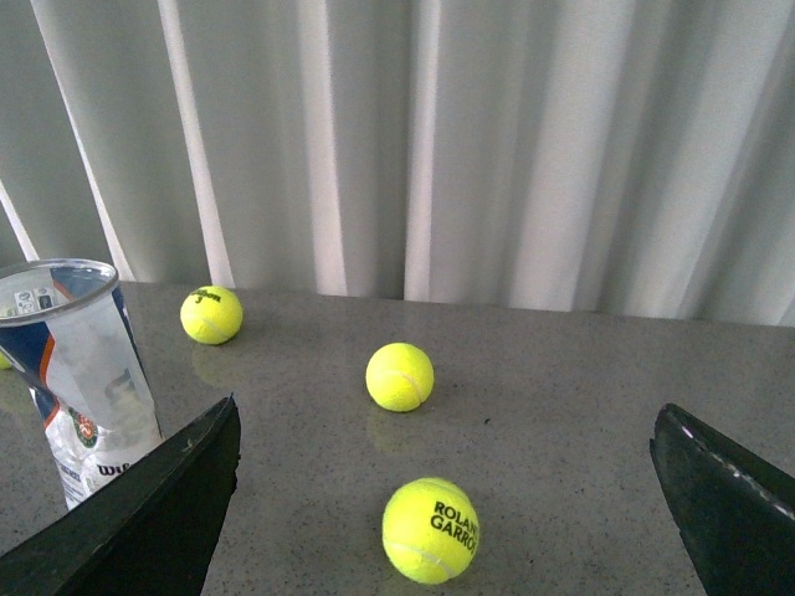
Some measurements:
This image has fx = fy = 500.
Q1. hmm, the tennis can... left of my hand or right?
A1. left

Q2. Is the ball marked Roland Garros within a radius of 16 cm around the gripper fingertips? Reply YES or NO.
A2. NO

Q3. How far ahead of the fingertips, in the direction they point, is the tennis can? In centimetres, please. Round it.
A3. 13

